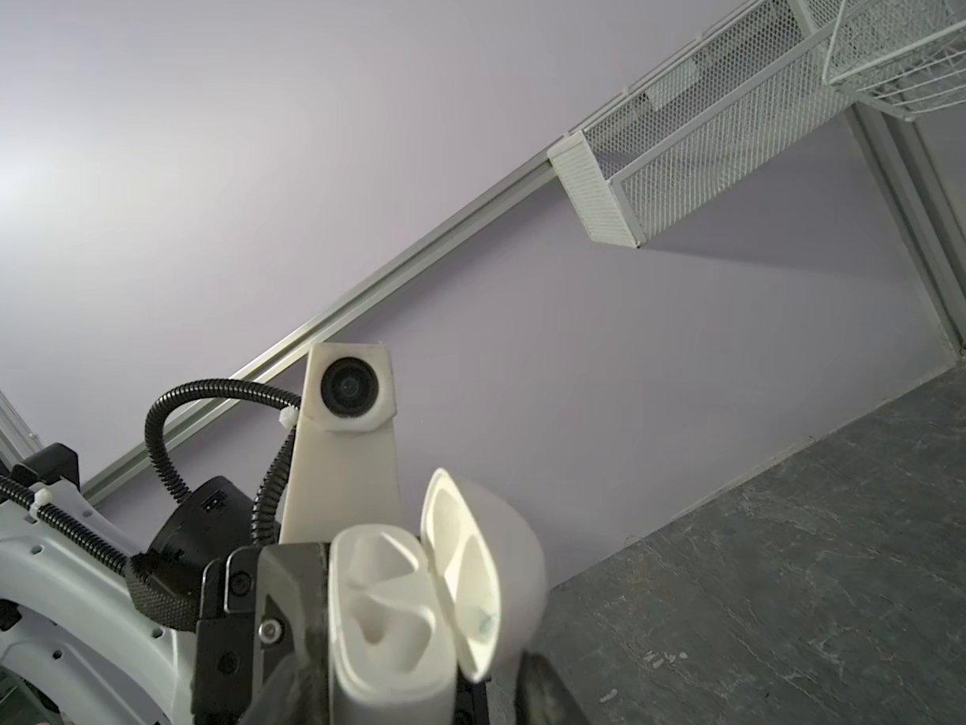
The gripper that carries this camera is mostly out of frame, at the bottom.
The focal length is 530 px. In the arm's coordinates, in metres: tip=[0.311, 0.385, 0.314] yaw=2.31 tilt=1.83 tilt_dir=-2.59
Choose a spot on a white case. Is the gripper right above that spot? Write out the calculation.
White case: at (384, 687)
Where the gripper would land: (412, 687)
Gap right in the image ≈ 0.000 m
Gap up in the image ≈ -0.008 m
Image right, in the arm's axes = (cos(yaw), sin(yaw)) = (cos(2.31), sin(2.31)) = (-0.674, 0.739)
Image up, in the arm's axes = (-sin(yaw), cos(yaw)) = (-0.739, -0.674)
Move = gap right · image right + gap up · image up = 0.000 · (-0.674, 0.739) + (-0.008) · (-0.739, -0.674) = (0.006, 0.005) m
New position = tip + move = (0.311, 0.385) + (0.006, 0.005) = (0.317, 0.390) m
Length of the move = √(0.006² + 0.005²) = 0.008 m
Lined up (within 0.02 m)? 0.008 < 0.02, so yes
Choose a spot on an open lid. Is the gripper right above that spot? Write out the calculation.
Open lid: at (475, 571)
Where the gripper would land: (412, 687)
Gap right in the image ≈ 0.020 m
Gap up in the image ≈ 0.003 m
Image right, in the arm's axes = (cos(yaw), sin(yaw)) = (cos(2.31), sin(2.31)) = (-0.674, 0.739)
Image up, in the arm's axes = (-sin(yaw), cos(yaw)) = (-0.739, -0.674)
Move = gap right · image right + gap up · image up = 0.020 · (-0.674, 0.739) + 0.003 · (-0.739, -0.674) = (-0.016, 0.013) m
New position = tip + move = (0.311, 0.385) + (-0.016, 0.013) = (0.295, 0.398) m
Length of the move = √((-0.016)² + 0.013²) = 0.021 m
Lined up (within 0.02 m)? 0.021 ≥ 0.02, so no
